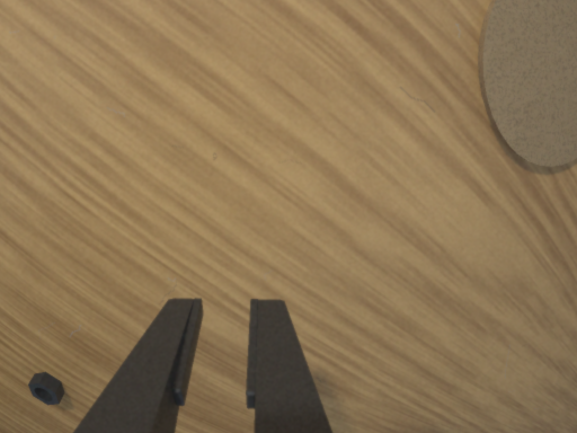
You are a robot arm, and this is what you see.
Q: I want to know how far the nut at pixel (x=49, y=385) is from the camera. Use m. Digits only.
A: 0.176
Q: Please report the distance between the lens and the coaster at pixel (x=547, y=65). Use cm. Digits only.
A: 12.5
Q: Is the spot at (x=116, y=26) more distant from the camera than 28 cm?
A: no
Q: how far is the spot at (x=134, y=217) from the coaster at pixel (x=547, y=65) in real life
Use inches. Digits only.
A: 7.2
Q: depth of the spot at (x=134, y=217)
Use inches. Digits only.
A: 5.7
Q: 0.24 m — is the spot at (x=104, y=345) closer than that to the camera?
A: yes
